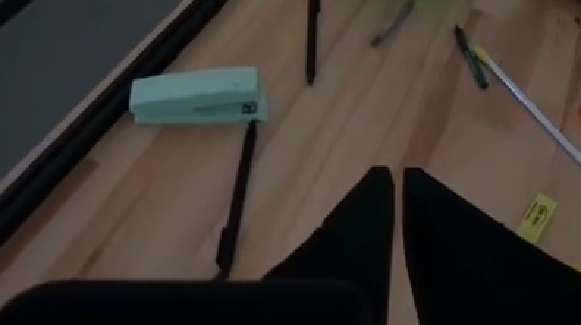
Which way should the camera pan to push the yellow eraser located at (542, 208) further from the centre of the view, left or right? left
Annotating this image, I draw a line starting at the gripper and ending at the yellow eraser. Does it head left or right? right
